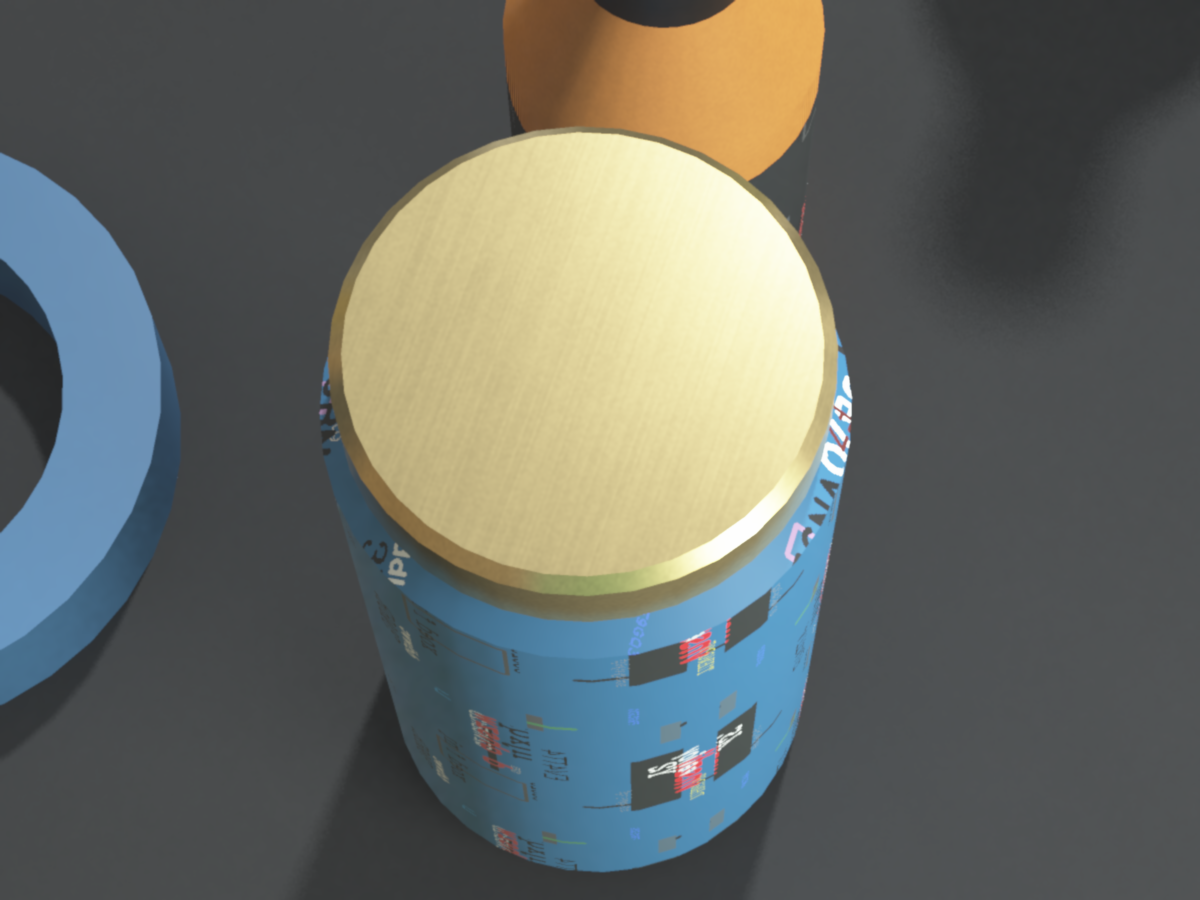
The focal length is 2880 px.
Q: Could you figure out which of pixel (717, 29) and the jar seen at (589, 486) is farther away? Answer in JSON.
A: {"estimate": "pixel (717, 29)"}
Q: Let me know the depth of pixel (635, 311). (in millimeters) Roughly is fine. Answer in JSON.
A: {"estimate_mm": 386}
Q: How far off is pixel (776, 30) from whoever took this picture (millimeters)? Roughly is fine. Answer in JSON.
A: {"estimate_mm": 461}
Q: In this photo, does pixel (669, 342) lie less than 240 millimetres from the point the shot was taken from? Answer in JSON.
A: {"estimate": false}
